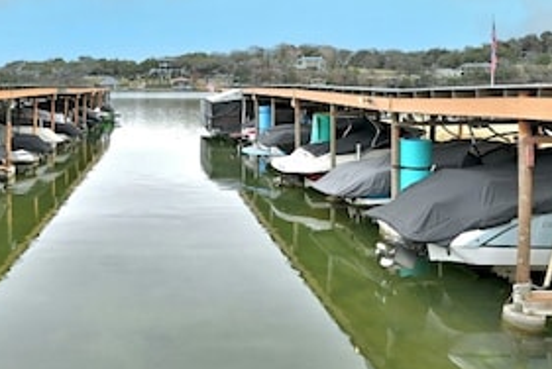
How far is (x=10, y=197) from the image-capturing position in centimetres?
1913

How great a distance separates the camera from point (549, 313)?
30.7 feet

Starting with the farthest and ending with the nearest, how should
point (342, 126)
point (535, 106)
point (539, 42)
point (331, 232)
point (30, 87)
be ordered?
point (539, 42), point (30, 87), point (342, 126), point (331, 232), point (535, 106)

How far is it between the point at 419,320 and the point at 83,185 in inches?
559

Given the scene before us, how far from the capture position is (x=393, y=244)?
1288 centimetres

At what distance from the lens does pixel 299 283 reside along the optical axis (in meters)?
11.7

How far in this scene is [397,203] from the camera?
1155 cm

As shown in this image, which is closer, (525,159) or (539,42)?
(525,159)

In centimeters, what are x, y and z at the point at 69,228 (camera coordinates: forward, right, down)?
(1529, -436, 94)

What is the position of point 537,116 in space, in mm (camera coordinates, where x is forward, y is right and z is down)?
(9000, 2962, -815)

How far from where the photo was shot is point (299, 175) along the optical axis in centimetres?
2303

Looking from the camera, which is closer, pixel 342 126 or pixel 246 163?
pixel 342 126

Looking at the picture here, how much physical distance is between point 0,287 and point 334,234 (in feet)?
24.0

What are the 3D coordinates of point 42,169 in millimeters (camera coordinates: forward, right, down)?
(25481, -8337, -495)

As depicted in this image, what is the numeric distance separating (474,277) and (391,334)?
3114 millimetres

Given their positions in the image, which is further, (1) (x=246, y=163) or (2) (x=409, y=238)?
(1) (x=246, y=163)

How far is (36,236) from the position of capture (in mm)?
14351

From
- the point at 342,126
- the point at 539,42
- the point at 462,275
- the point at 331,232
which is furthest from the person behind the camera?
the point at 539,42

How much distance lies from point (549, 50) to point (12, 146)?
107 ft

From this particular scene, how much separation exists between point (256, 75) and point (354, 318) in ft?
172

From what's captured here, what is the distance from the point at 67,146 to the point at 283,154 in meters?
13.2

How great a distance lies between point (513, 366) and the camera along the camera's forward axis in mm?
8379

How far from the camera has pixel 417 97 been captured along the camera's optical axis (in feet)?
46.6
